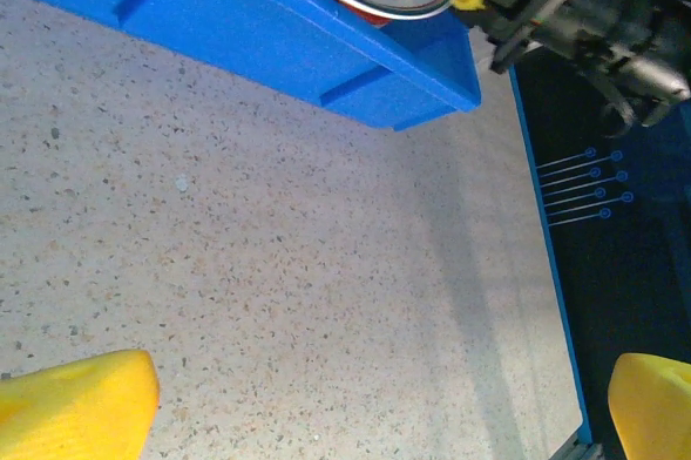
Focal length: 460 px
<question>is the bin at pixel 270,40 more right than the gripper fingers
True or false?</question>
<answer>False</answer>
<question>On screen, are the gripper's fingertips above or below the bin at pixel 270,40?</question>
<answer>Below</answer>
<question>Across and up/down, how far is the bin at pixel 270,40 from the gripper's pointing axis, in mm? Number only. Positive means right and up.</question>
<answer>(-65, 41)</answer>
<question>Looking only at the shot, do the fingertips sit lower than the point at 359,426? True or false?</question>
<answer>False</answer>
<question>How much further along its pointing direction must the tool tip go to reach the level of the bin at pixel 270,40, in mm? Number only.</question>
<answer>206</answer>
